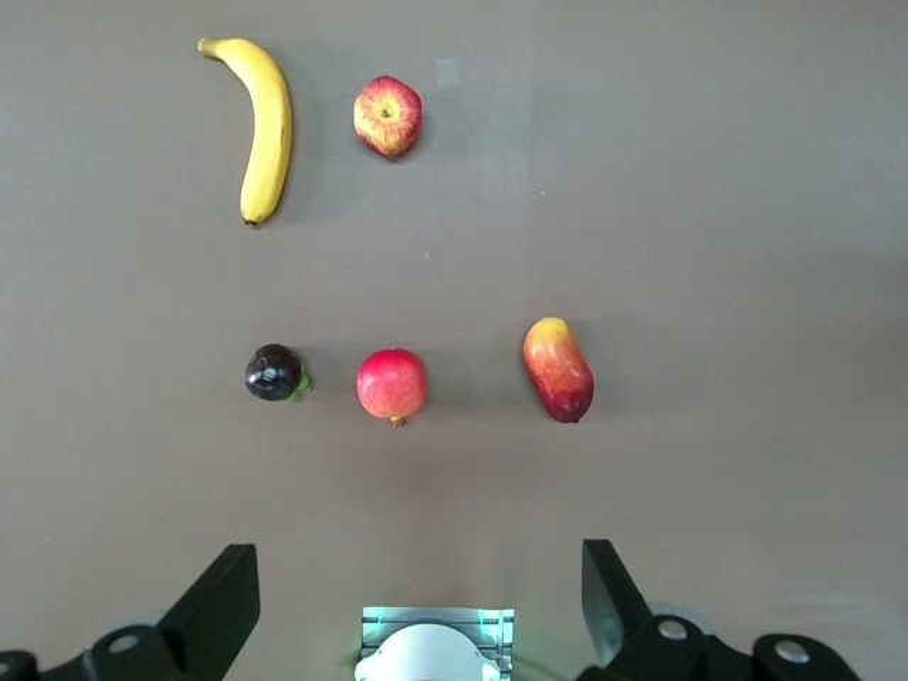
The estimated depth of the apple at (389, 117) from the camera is 547 millimeters.
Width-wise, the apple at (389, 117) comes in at 72 millimeters.
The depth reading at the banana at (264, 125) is 558 millimeters.
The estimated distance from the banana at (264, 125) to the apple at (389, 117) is 129 millimeters.
